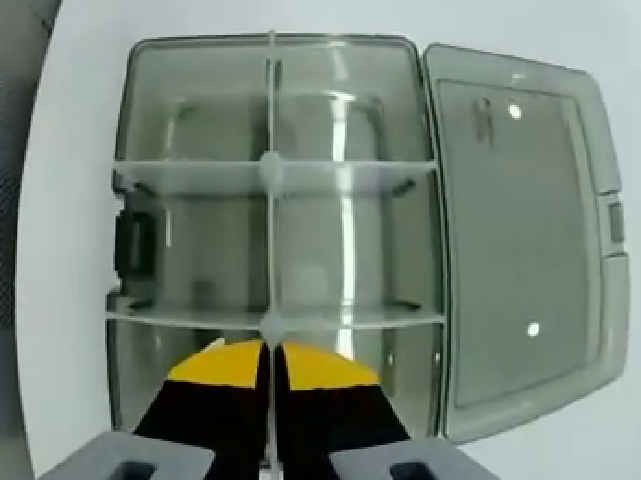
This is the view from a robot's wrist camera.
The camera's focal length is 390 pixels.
1. Of the two, the point at 78,96 and the point at 453,298, which is closest to the camera?
point at 453,298
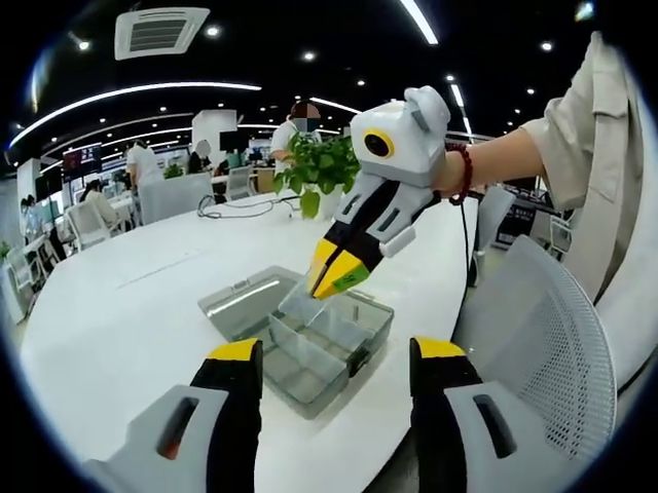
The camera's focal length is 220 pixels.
2. Of the two, the box located at 309,354 and the point at 408,326, which is closest to the camera?
box located at 309,354
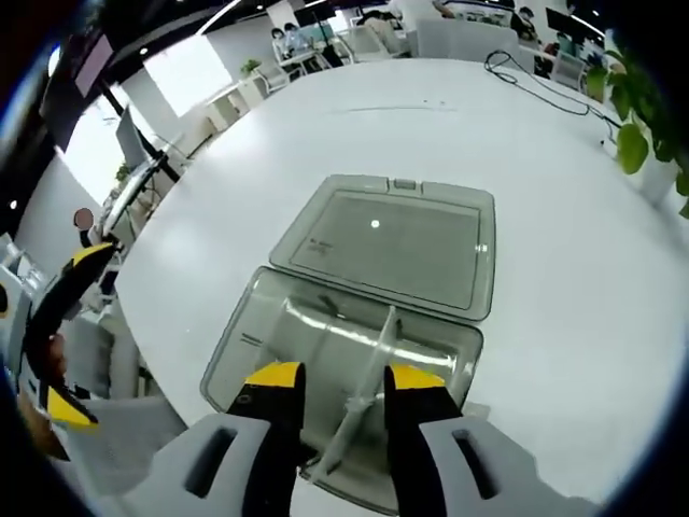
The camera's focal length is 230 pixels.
3. Of the two, the point at 182,397 and the point at 522,299, which is closest to the camera?
point at 522,299
